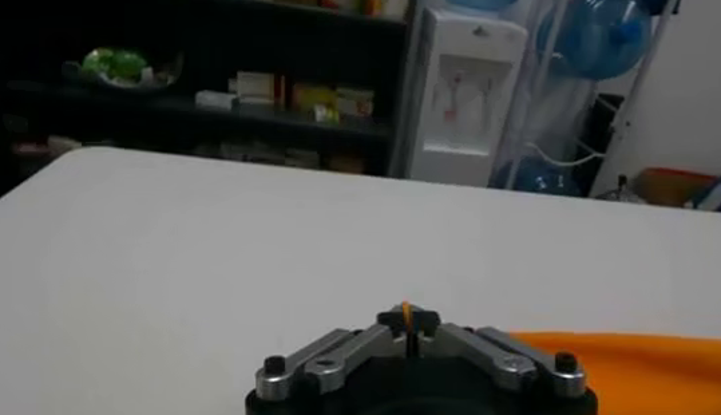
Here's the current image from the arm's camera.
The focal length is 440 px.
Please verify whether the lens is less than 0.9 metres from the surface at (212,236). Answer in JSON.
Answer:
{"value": true}
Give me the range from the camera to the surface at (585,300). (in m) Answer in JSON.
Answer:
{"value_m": 0.365}
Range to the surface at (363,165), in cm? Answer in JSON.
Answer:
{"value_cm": 185.4}
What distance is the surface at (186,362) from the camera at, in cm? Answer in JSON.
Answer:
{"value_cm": 27.4}
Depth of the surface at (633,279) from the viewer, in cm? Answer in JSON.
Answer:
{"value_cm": 39.8}
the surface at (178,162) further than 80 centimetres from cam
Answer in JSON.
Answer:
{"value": false}
